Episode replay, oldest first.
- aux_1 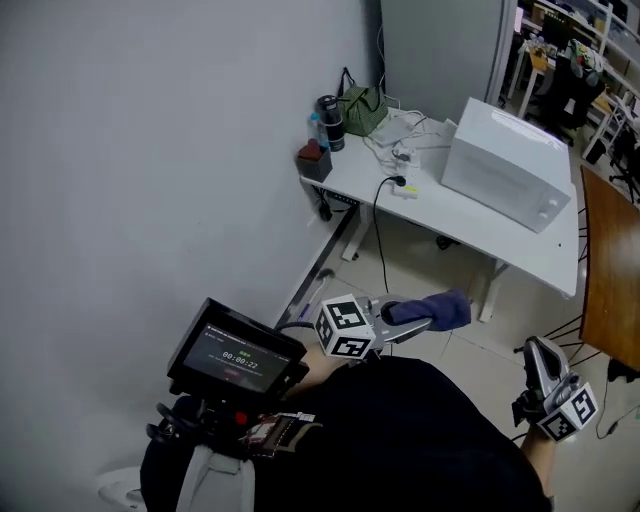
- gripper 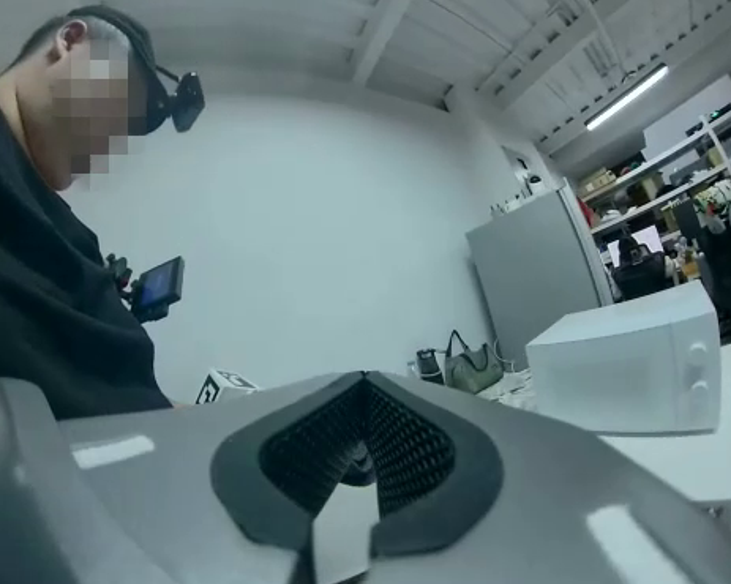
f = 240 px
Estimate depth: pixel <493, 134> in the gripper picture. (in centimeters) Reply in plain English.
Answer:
It's 139.9 cm away.
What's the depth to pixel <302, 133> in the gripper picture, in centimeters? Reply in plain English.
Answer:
It's 103.0 cm away.
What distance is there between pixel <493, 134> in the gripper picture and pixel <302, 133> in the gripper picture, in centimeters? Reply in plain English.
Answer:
My estimate is 137.4 cm.
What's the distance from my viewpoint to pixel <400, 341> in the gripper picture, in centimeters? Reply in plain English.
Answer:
The camera is 98.9 cm from pixel <400, 341> in the gripper picture.
